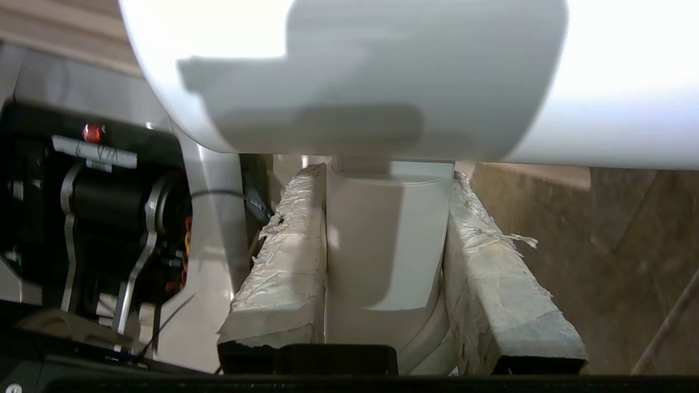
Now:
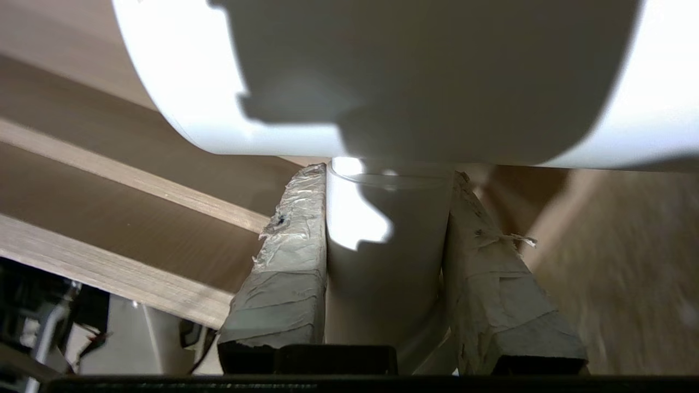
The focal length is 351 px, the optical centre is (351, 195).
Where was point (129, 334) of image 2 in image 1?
[202, 281]
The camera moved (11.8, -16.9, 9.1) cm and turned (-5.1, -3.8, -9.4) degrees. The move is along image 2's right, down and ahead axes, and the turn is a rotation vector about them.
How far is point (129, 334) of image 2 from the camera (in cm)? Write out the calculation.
Same point in image 1: (202, 281)
Lens distortion: small
Corrected for the turn = (202, 281) rotated by (5.1, 3.8, 9.4) degrees = (222, 224)
Shift in y = 224 − 334 = -110 px
Pixels from centre = 224 − 195 = 29 px
Depth = (focal length × move down − pixels from centre × move ahead) ÷ shift = (351 × (-16.9) − 29 × 9.1) ÷ (-110) = (-5931.9 − 263.9) ÷ (-110) = -6195.8 ÷ (-110) = 56.3 cm
